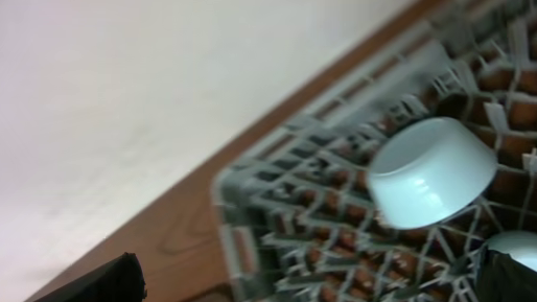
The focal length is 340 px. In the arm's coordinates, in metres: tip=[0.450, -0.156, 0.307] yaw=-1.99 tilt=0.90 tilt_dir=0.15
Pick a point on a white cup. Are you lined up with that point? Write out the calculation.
White cup: pixel (433, 168)
Spot straight below the gripper: (475, 265)
Error right in the image ≈ -0.006 m
Error up in the image ≈ 0.076 m
Image right, in the arm's axes = (cos(yaw), sin(yaw)) = (cos(-1.99), sin(-1.99)) = (-0.407, -0.913)
Image up, in the arm's axes = (-sin(yaw), cos(yaw)) = (0.913, -0.407)
Move = error right * image right + error up * image up = -0.006 * (-0.407, -0.913) + 0.076 * (0.913, -0.407) = (0.072, -0.025) m
Target = tip + move = (0.450, -0.156) + (0.072, -0.025) = (0.522, -0.181) m
Length of the move = sqrt(0.072^2 + (-0.025)^2) = 0.076 m
Lined up (within 0.02 m)? 0.076 >= 0.02, so no
